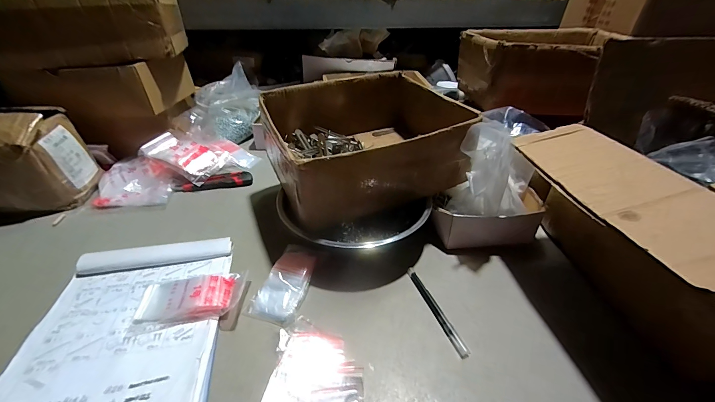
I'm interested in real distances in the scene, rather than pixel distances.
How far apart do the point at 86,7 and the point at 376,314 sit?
712 millimetres

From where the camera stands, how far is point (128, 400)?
32.3 cm

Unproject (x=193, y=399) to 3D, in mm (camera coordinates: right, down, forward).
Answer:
(-169, 205, 322)

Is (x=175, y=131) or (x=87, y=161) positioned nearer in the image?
(x=87, y=161)

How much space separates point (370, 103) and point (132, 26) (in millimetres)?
469

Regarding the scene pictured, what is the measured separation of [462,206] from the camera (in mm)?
521

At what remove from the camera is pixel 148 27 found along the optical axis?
23.18 inches

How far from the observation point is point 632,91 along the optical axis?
17.90 inches

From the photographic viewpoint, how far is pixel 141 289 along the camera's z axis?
1.409ft

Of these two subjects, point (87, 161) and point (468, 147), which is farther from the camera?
point (87, 161)

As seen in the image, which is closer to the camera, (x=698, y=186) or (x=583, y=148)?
(x=698, y=186)

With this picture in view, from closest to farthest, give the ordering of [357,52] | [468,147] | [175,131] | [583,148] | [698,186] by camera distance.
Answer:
[698,186] → [583,148] → [468,147] → [175,131] → [357,52]

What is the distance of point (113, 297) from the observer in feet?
1.39

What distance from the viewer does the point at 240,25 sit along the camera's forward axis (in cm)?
82.0

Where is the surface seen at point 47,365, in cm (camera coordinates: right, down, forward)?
(-34.6, 18.4, 34.8)

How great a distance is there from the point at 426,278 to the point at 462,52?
1.868 ft

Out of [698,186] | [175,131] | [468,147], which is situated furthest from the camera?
[175,131]

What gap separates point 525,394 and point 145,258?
53.4cm

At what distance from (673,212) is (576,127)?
0.620 ft

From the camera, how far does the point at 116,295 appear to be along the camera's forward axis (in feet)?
1.39

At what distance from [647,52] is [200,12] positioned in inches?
36.18

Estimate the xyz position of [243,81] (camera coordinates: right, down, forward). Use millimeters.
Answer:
(-311, -326, 848)

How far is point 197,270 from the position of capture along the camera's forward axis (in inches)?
18.14
